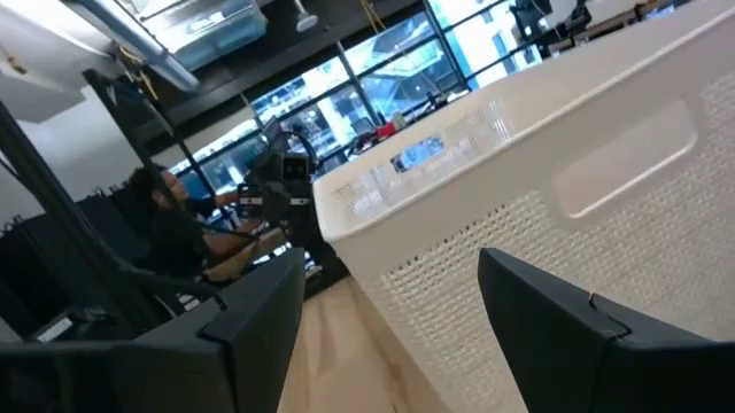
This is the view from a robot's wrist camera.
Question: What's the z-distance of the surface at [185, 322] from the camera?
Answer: Approximately 6.3cm.

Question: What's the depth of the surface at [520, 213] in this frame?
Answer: Approximately 18.8cm.

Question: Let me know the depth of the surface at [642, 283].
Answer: Approximately 21.8cm.

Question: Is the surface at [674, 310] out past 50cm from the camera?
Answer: No.

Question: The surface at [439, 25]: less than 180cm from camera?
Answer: No.

